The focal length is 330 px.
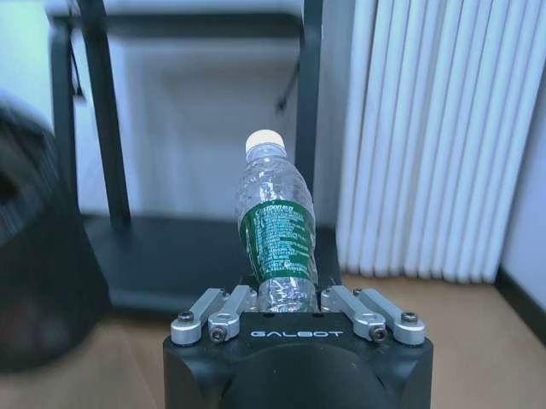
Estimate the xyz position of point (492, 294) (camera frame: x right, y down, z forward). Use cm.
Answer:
(54.4, 21.4, 80.4)

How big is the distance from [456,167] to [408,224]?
170 mm

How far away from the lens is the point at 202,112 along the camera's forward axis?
0.95 meters

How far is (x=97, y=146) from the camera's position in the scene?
3.419 feet

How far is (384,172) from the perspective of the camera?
0.78 meters

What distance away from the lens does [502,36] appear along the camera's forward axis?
65.6 cm

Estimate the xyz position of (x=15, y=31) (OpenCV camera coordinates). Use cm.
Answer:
(-73.3, -51.0, 96.6)

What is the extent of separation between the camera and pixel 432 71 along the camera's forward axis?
703mm

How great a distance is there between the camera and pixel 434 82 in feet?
2.31

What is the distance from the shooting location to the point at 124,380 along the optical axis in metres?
0.57

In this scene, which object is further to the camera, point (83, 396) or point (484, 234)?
point (484, 234)

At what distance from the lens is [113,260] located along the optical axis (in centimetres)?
78.5

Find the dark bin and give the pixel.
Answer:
(43, 247)

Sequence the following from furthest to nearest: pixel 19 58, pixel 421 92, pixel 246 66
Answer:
pixel 19 58 > pixel 246 66 > pixel 421 92

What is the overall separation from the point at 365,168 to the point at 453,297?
376 millimetres

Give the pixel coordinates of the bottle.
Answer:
[275, 231]

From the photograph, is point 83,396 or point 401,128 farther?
point 401,128

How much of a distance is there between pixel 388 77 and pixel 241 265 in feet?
1.72

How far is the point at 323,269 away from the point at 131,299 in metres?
0.40
